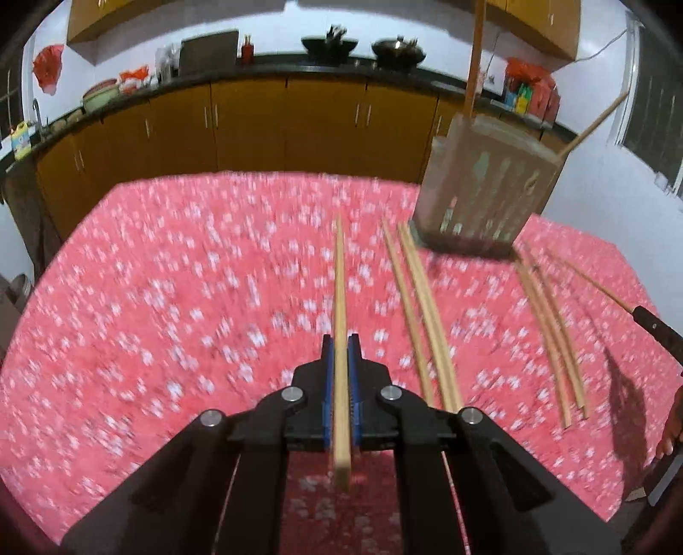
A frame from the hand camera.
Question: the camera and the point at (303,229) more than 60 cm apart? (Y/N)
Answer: N.

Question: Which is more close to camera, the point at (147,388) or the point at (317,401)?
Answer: point at (317,401)

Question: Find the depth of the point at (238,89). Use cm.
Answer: 95.6

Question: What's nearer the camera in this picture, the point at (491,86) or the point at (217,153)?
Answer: point at (217,153)

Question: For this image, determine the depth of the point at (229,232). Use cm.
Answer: 26.1

